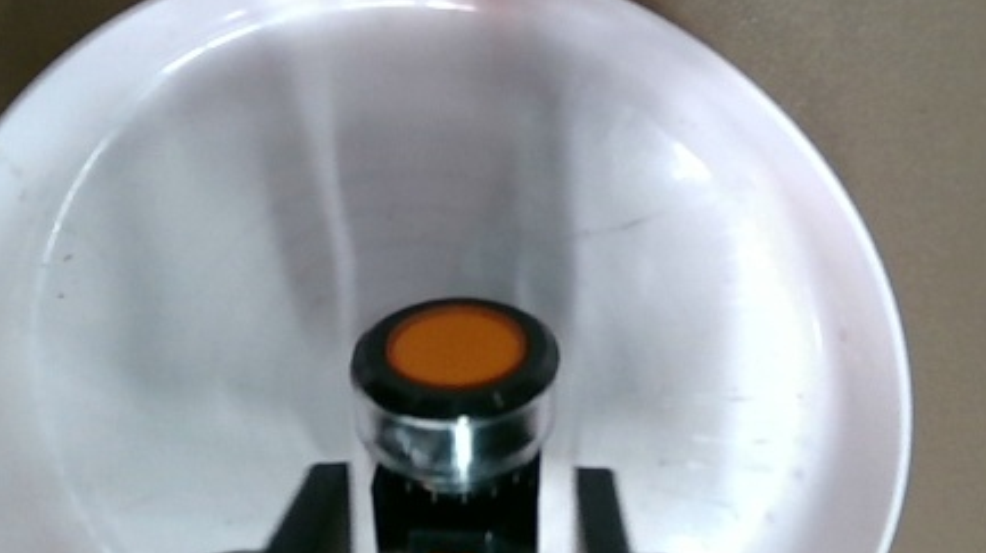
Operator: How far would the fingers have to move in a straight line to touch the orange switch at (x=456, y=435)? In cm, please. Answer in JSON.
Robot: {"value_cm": 3.7}
